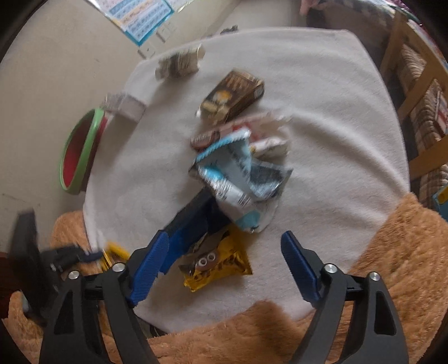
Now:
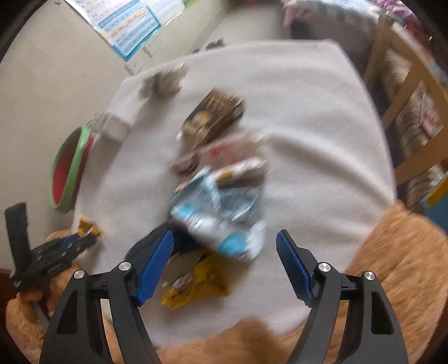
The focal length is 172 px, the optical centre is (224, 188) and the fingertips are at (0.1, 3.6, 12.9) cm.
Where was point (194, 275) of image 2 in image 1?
[217, 254]
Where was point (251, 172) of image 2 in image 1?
[274, 148]
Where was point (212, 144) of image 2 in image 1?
[232, 122]
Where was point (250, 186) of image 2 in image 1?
[272, 162]
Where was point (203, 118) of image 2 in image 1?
[223, 97]
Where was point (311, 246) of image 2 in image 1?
[327, 230]
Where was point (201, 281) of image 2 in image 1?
[223, 260]
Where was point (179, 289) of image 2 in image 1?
[202, 269]
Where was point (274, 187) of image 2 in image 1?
[294, 167]
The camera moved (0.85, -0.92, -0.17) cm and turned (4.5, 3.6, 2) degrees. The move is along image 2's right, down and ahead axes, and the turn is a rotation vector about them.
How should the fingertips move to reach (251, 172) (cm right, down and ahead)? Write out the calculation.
Match in image 1: (274, 148)
Lens distortion: small
With the camera's turn undone = (274, 148) rotated by (-4.5, -3.6, -2) degrees = (261, 161)
Parallax in y = 161 − 172 = -11 px
Pixels from centre = 161 − 188 = -27 px
Depth = (focal length × move down − pixels from centre × move ahead) ÷ parallax = (172 × (-0.92) − (-27) × (-0.17)) ÷ (-11) = (-158.24 − 4.59) ÷ (-11) = -162.83 ÷ (-11) = 14.8 cm
Right of the camera = (x − centre x) × depth ÷ focal length = (251 − 224) × 14.8 ÷ 172 = 2.3 cm
Down from the camera = (y − centre y) × depth ÷ focal length = (172 − 188) × 14.8 ÷ 172 = -1.4 cm
From the fingertips = (right, down, depth) − fingertips = (2.3, -1.4, 14.8) − (0.1, 3.6, 12.9) = (2.2, -5.0, 1.9) cm
Would the fingertips close on that exact spot? no
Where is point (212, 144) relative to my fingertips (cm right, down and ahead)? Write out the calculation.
Match in image 1: (232, 122)
Lens distortion: small
With the camera's turn undone = (232, 122) rotated by (-4.5, -3.6, -2) degrees = (219, 137)
Parallax in x = 219 − 212 = 7 px, too small to triangulate
Depth ≈ 17.6 cm
Right of the camera = (x − centre x) × depth ÷ focal length = (212 − 224) × 17.6 ÷ 172 = -1.2 cm
Down from the camera = (y − centre y) × depth ÷ focal length = (144 − 188) × 17.6 ÷ 172 = -4.5 cm
From the fingertips = (right, down, depth) − fingertips = (-1.2, -4.5, 17.6) − (0.1, 3.6, 12.9) = (-1.3, -8.1, 4.7) cm
Would the fingertips close on that exact spot? no
